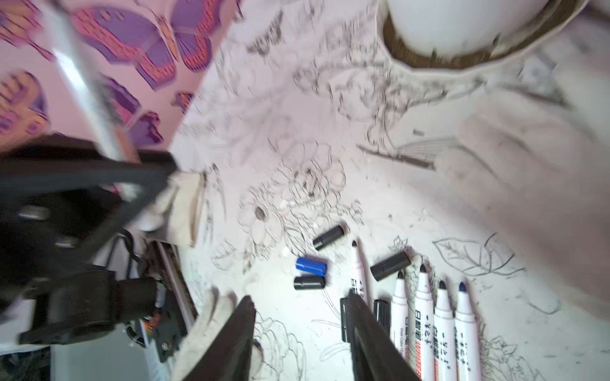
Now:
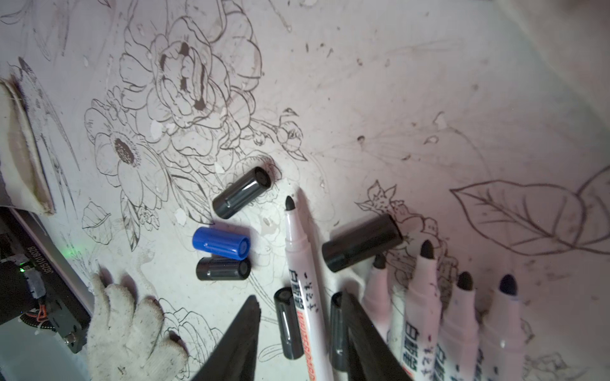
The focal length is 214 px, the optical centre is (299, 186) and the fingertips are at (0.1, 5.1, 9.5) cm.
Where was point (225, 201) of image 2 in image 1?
[319, 241]
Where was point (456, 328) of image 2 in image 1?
[441, 311]
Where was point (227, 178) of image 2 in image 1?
[319, 231]
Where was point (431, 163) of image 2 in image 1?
[422, 229]
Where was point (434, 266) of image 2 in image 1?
[427, 277]
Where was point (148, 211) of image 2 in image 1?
[264, 248]
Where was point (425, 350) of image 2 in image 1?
[425, 325]
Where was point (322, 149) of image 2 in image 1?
[371, 219]
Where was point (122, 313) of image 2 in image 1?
[220, 323]
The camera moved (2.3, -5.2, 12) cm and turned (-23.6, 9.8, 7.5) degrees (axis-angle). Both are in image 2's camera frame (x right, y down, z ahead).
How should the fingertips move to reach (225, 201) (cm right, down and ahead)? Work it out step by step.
Same point in image 1: (319, 241)
Lens distortion: small
Corrected for the turn = (319, 241) rotated by (23.6, -9.8, -7.5) degrees = (283, 151)
Shift in x = 283 - 225 = 58 px
Pixels from centre = 283 - 299 = -16 px
Depth = (focal length * move right - pixels from centre * move ahead) / shift = (214 * 2.3 - (-16) * 12) / 58 = (492.2 - (-192)) / 58 = 684.2 / 58 = 11.8 cm
Right of the camera = (x - centre x) * depth / focal length = (225 - 299) * 11.8 / 214 = -4.1 cm
Down from the camera = (y - centre y) * depth / focal length = (201 - 186) * 11.8 / 214 = 0.8 cm
Offset = (right, down, depth) - fingertips = (-4.1, 0.8, 11.8) - (0.1, 5.1, 9.5) = (-4.2, -4.3, 2.3) cm
Between the fingers? no
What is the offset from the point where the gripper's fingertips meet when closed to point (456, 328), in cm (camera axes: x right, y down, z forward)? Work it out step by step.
Same point in image 1: (441, 311)
Lens distortion: small
Corrected for the turn = (441, 311) rotated by (23.6, -9.8, -7.5) degrees = (388, 193)
Shift in y = 193 - 328 = -135 px
Pixels from centre = 193 - 186 = 7 px
Depth = (focal length * move down - pixels from centre * move ahead) / shift = (214 * (-5.2) - 7 * 12) / (-135) = (-1112.8 - 84) / (-135) = -1196.8 / (-135) = 8.9 cm
Right of the camera ≈ 6.6 cm
Down from the camera ≈ 5.5 cm
Offset = (right, down, depth) - fingertips = (6.6, 5.5, 8.9) - (0.1, 5.1, 9.5) = (6.5, 0.4, -0.6) cm
Between the fingers? no
